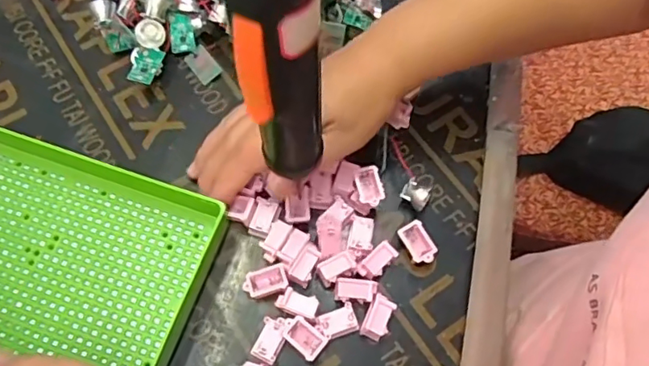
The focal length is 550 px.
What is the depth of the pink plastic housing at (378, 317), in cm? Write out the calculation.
Endpoints: (387, 297), (370, 338)
Physical size ≈ 3.0 cm
Size in the image = sqrt((387 - 370)^2 + (338 - 297)^2) = 44 px
Depth = focal length * physical size / size in the image = 550 * 3.0 / 44 = 37.5 cm
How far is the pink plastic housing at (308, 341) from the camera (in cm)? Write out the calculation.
Endpoints: (286, 325), (320, 353)
Physical size ≈ 3.0 cm
Size in the image = sqrt((320 - 286)^2 + (353 - 325)^2) = 44 px
Depth = focal length * physical size / size in the image = 550 * 3.0 / 44 = 37.5 cm
